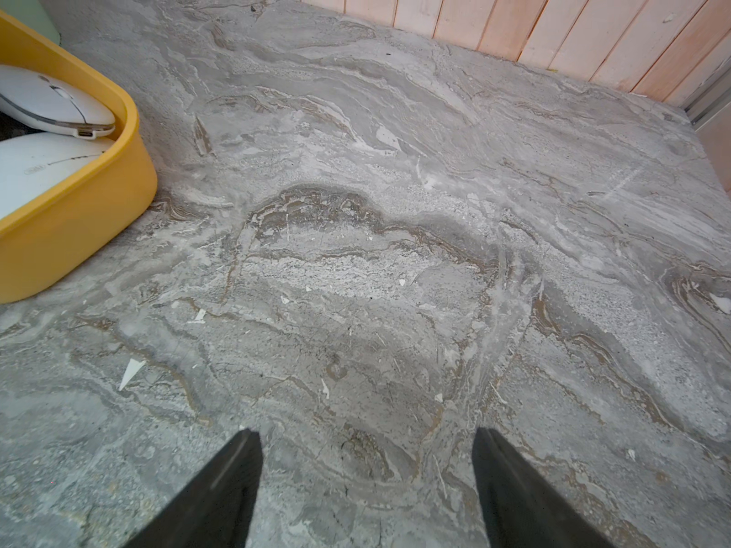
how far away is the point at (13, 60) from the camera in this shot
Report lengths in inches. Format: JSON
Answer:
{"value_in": 10.1}
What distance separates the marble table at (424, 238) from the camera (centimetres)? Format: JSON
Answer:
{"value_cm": 28.0}
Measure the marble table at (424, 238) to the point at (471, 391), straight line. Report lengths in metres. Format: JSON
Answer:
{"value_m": 0.126}
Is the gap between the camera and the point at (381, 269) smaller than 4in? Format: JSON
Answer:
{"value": false}
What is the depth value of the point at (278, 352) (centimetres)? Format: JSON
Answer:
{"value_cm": 21.9}
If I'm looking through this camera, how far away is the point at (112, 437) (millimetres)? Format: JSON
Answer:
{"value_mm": 185}
